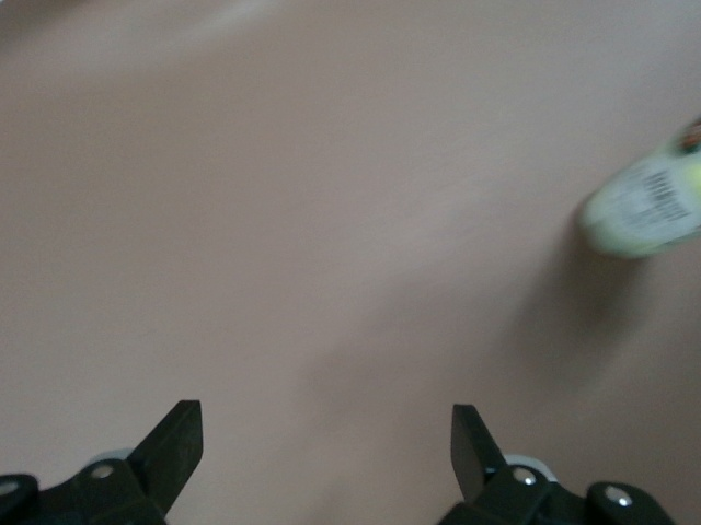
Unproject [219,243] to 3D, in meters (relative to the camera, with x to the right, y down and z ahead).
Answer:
(-0.103, -0.018, 0.326)

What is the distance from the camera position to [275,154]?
13.74 inches

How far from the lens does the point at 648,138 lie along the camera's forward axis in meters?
0.394

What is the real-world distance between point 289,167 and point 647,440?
0.350 m

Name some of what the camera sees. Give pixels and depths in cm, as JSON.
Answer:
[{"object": "can", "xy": [646, 203], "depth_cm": 29.7}]

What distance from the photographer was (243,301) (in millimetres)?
316

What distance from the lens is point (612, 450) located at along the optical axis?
0.316 m

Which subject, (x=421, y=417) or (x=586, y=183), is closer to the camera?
(x=421, y=417)

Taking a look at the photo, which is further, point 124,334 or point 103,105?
point 103,105

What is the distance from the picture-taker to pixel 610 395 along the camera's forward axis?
327 millimetres

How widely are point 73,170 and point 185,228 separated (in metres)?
0.099

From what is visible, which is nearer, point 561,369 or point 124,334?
point 124,334

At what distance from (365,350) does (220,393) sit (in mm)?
107

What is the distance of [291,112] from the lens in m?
0.361

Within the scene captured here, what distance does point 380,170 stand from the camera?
0.356 meters

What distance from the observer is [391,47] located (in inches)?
15.41

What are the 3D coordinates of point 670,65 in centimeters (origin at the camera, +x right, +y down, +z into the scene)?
(31.6, -20.2, 42.0)

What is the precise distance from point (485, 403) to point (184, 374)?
220mm
